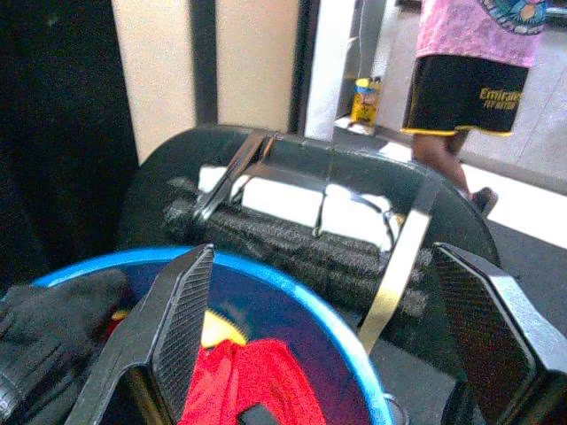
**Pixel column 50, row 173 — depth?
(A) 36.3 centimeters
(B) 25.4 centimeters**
A

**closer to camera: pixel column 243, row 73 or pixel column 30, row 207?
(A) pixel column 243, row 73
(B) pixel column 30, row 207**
B

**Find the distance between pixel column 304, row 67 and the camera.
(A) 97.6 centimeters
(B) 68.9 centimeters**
A

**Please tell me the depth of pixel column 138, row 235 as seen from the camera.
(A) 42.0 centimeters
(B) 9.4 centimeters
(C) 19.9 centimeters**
A

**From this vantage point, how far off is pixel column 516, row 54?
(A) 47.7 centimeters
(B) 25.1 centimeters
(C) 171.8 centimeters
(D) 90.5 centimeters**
D

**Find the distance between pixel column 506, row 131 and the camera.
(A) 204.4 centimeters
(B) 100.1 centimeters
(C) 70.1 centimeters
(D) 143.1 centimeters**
B

